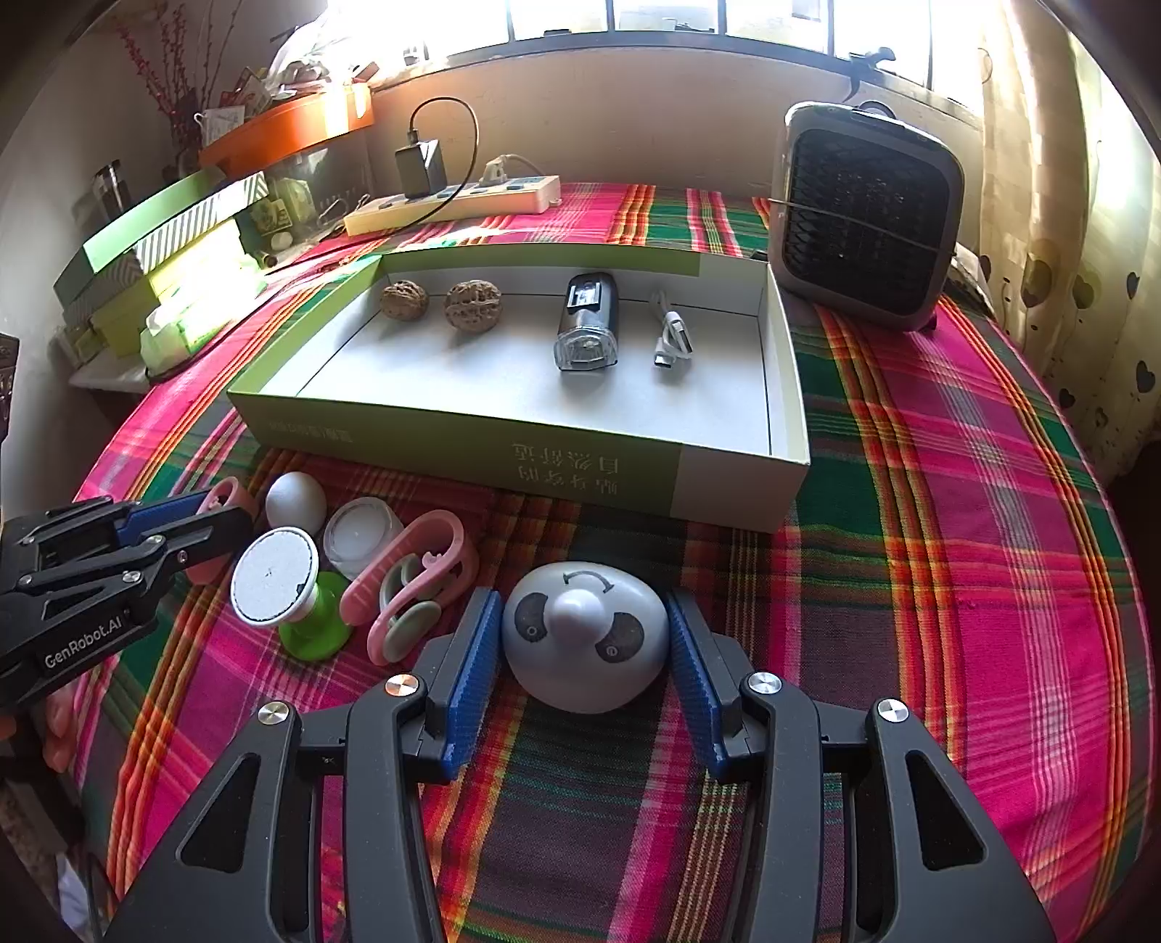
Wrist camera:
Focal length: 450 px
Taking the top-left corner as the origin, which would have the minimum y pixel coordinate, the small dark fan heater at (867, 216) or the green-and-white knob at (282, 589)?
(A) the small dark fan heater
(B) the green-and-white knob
A

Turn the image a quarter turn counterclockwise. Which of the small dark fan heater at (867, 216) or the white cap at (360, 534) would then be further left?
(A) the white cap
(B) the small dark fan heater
B

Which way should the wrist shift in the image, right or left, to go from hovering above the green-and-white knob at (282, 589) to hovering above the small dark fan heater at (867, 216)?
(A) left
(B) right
B

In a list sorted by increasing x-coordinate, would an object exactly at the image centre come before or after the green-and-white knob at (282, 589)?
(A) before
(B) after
B

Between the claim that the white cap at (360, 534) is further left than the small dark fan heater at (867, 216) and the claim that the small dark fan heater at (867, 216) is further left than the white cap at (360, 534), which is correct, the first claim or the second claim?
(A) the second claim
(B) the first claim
B

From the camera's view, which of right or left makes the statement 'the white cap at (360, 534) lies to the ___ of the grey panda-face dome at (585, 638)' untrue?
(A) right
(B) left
A

